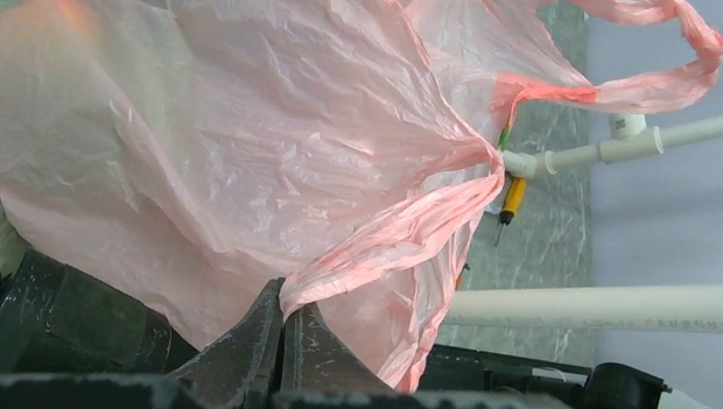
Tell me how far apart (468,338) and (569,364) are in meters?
0.271

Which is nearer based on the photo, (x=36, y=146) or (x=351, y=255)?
(x=351, y=255)

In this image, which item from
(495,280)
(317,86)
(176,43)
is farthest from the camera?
(495,280)

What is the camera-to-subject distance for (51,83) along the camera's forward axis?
25.8 cm

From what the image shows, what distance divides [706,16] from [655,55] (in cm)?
8.6

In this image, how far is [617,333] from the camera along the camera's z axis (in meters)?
0.872

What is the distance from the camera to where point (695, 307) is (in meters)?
0.270

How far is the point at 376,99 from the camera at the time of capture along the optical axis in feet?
0.798

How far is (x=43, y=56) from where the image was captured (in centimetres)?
26.0

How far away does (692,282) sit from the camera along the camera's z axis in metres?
0.820

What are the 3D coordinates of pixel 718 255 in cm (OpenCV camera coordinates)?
(53.6, 7.9, 80.5)

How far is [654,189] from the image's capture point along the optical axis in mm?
895

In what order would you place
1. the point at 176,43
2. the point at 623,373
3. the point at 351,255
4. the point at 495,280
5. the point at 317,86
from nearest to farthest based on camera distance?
the point at 351,255 → the point at 317,86 → the point at 176,43 → the point at 623,373 → the point at 495,280

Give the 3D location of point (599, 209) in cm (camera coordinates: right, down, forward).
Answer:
(42.6, 1.0, 94.8)

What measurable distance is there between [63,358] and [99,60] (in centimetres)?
17.2

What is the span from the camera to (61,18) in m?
0.267

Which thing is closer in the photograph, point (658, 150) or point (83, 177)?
point (83, 177)

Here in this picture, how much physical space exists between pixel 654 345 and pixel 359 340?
0.811m

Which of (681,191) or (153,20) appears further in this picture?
(681,191)

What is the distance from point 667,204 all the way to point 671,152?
3.58 inches

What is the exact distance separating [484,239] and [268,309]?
0.573 m

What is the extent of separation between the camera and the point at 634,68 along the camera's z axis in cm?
98.9

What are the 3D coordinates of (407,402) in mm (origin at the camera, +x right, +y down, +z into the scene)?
(3, 13, 33)
